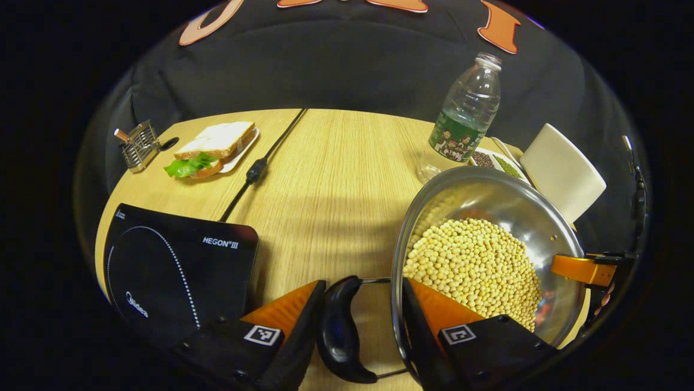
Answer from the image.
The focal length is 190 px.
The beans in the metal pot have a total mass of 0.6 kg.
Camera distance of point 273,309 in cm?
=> 9.0 centimetres.
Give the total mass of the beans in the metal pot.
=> 0.6 kg
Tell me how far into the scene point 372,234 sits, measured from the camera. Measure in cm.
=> 19.5 centimetres.
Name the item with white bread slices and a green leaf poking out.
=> a sandwich
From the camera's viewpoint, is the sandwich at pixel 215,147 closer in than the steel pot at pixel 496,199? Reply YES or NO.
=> NO.
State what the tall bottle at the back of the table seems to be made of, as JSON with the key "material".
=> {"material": "clear plastic"}
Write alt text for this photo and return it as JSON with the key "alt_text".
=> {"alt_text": "Wide-angle view of a wooden table with a metal pot of pale beans, a bottle, a sandwich and a black cooktop, with gripper jaws in the foreground."}
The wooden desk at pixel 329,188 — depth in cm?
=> 23.5 centimetres.
